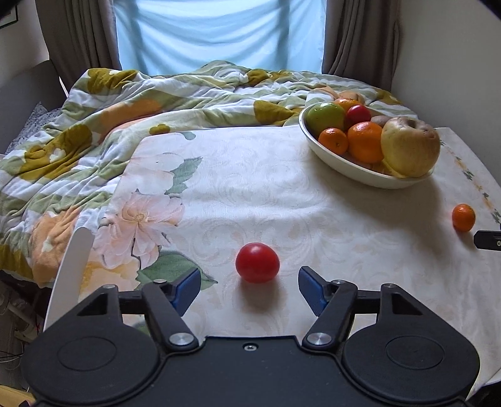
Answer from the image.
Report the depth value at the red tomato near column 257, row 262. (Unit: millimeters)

163 millimeters

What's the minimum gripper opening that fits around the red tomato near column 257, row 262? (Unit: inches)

1.3 inches

